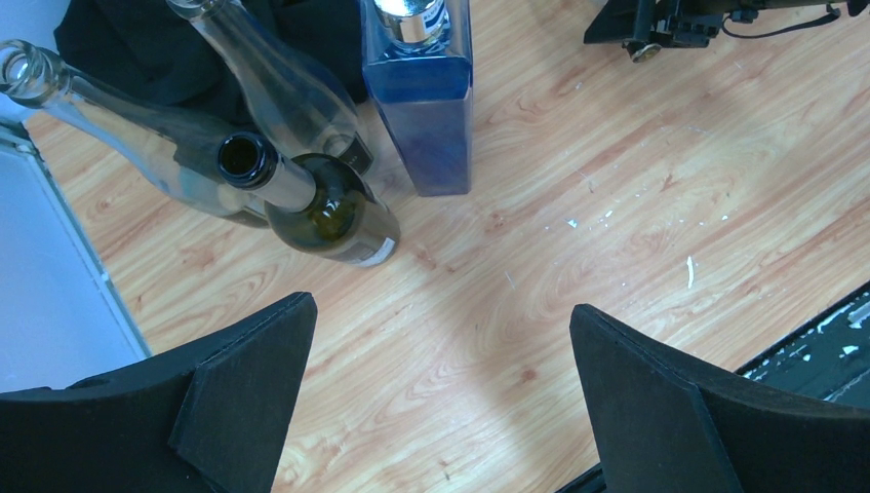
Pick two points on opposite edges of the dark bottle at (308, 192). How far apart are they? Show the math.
Real size ≈ 6.9 cm
Endpoints: (293, 248), (320, 154)
Apparent size = √((320 − 293)² + (248 − 154)²) = 98 px
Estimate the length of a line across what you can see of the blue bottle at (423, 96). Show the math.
Real size ≈ 5.6 cm
Endpoints: (373, 99), (471, 95)
Apparent size = √((471 − 373)² + (99 − 95)²) = 98 px
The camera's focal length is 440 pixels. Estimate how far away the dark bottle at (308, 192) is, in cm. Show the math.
Distance from the camera = focal length × real size ÷ apparent size = 440 × 6.9 ÷ 98 = 31.0 cm
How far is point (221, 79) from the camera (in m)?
0.453
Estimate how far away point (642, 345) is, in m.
0.101
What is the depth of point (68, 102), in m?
0.238
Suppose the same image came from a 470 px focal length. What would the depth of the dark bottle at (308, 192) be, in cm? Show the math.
Distance from the camera = focal length × real size ÷ apparent size = 470 × 6.9 ÷ 98 = 33.1 cm
